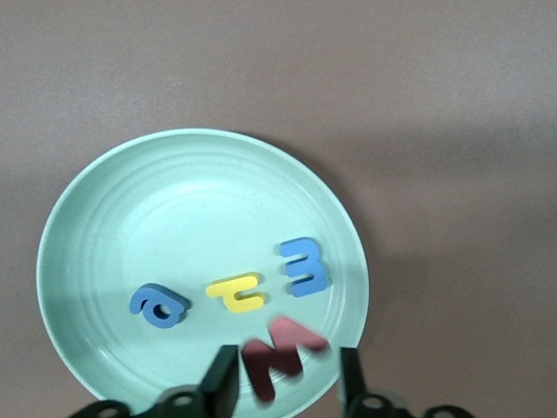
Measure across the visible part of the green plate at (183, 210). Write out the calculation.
Actual size ≈ 19.7 cm
Edge pixels: (41, 237), (365, 316)
Size in pixels = √((365 - 41)² + (316 - 237)²) = 333 px
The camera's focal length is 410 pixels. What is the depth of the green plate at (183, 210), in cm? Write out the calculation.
Distance = focal length · actual size / size in pixels = 410 · 19.7 / 333 = 24.3 cm
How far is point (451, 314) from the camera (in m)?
0.284
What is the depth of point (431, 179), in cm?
26.1
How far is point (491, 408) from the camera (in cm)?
30.3
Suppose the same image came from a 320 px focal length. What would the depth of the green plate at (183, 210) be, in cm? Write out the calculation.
Distance = focal length · actual size / size in pixels = 320 · 19.7 / 333 = 18.9 cm
